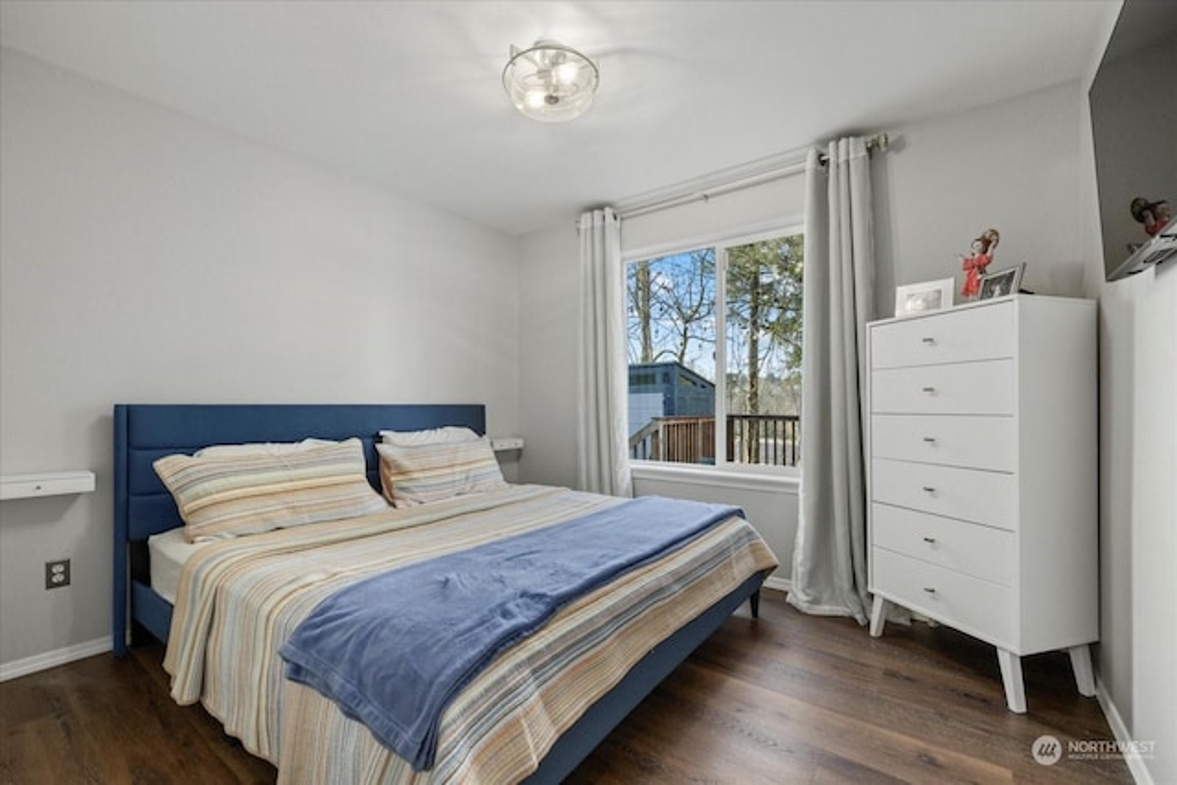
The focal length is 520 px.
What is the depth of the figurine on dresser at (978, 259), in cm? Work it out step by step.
Edges: (993, 228), (962, 297)
Actual span ≈ 33.4 cm
Apparent span = √((993 − 962)² + (297 − 228)²) = 76 px
Distance = focal length × actual span / apparent span = 520 × 33.4 / 76 = 228.5 cm
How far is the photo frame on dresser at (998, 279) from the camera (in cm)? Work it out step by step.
Edges: (976, 298), (1025, 264)
Actual span ≈ 24.5 cm
Apparent span = √((1025 − 976)² + (298 − 264)²) = 60 px
Distance = focal length × actual span / apparent span = 520 × 24.5 / 60 = 212.3 cm
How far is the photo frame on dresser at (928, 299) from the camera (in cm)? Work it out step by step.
Edges: (895, 302), (955, 292)
Actual span ≈ 28.3 cm
Apparent span = √((955 − 895)² + (302 − 292)²) = 61 px
Distance = focal length × actual span / apparent span = 520 × 28.3 / 61 = 241.2 cm
